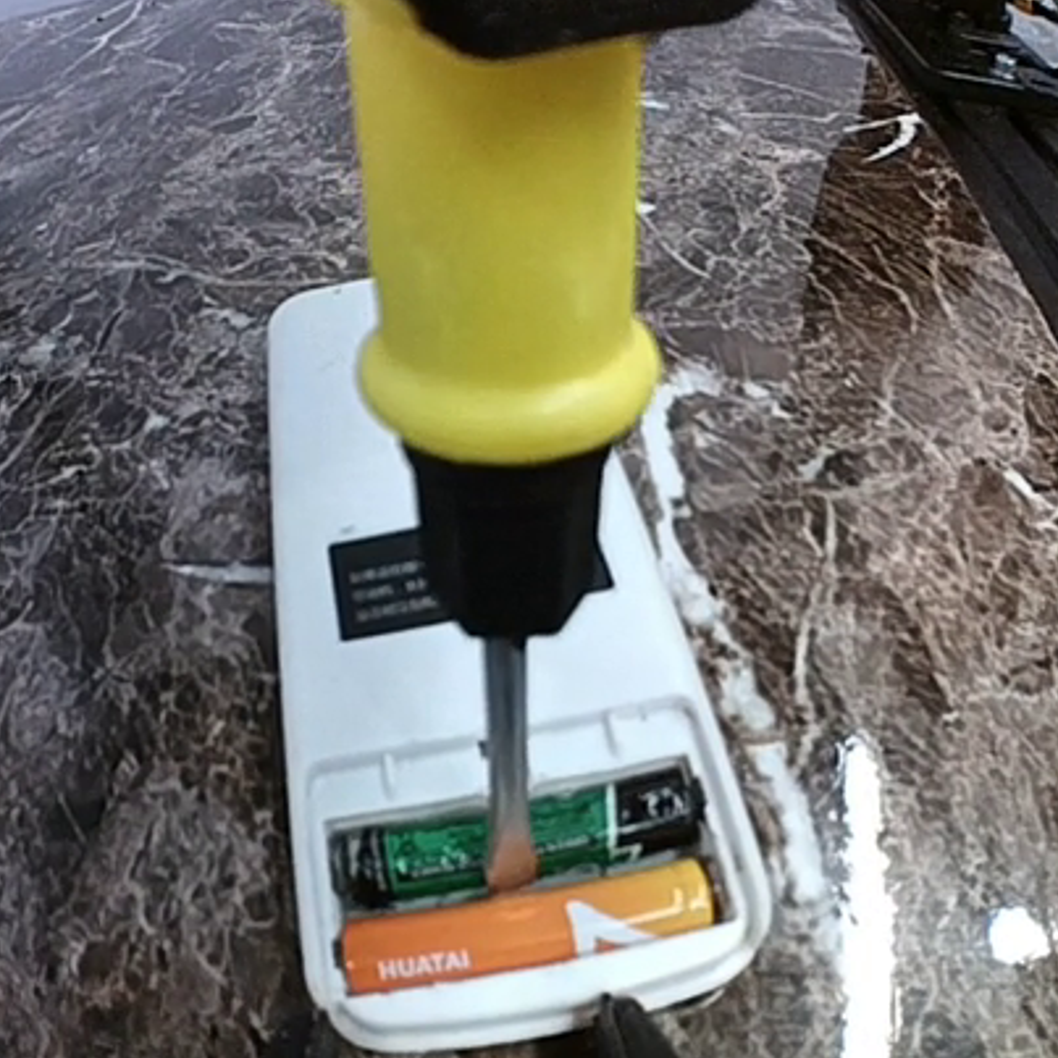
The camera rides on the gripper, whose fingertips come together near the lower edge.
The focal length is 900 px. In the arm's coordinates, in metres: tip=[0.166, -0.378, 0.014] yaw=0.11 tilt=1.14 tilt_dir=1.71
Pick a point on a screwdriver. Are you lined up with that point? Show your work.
Screwdriver: at (500, 224)
Where the gripper would land if it went straight down: (466, 1043)
Offset right in the picture: about 0.008 m
Offset up in the picture: about 0.021 m
Picture right, in the arm's axes = (cos(yaw), sin(yaw)) = (cos(0.11), sin(0.11)) = (0.994, 0.110)
Picture up, in the arm's axes = (-sin(yaw), cos(yaw)) = (-0.110, 0.994)
Move = offset right * picture right + offset up * picture up = 0.008 * (0.994, 0.110) + 0.021 * (-0.110, 0.994) = (0.006, 0.022) m
Target = tip + move = (0.166, -0.378) + (0.006, 0.022) = (0.172, -0.356) m
Distance to move = sqrt(0.006^2 + 0.022^2) = 0.023 m
Lined up (within 0.02 m)? 0.023 >= 0.02, so no
